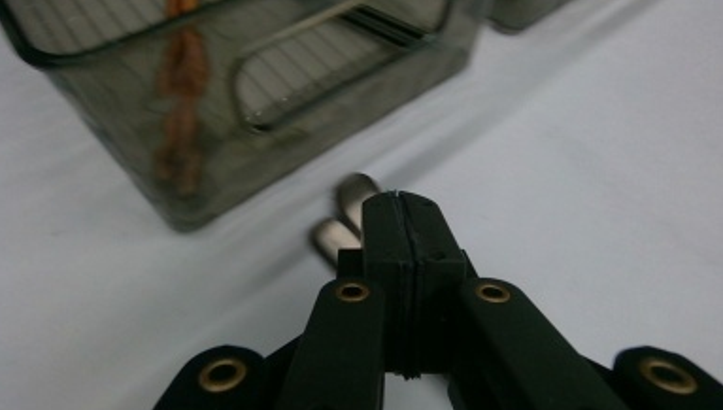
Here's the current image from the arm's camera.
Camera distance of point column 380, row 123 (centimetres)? Point column 380, row 123 sits about 17.3 centimetres away.
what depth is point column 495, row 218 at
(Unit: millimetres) I'd say 153 millimetres.
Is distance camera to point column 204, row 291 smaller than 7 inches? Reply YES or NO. YES
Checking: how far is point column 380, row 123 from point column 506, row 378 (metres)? approx 0.132 metres
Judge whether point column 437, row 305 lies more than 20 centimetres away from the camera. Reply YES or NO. NO
